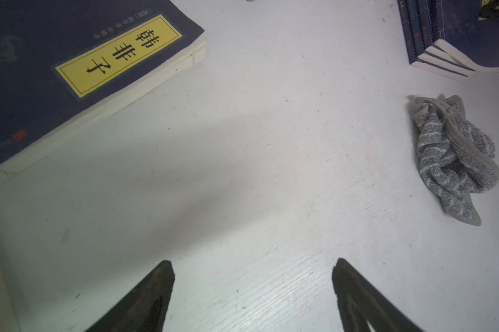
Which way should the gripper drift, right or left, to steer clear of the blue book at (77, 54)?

right

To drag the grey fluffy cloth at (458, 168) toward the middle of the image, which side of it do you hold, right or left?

left

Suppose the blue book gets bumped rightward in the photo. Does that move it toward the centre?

yes

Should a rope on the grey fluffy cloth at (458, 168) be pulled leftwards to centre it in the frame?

yes

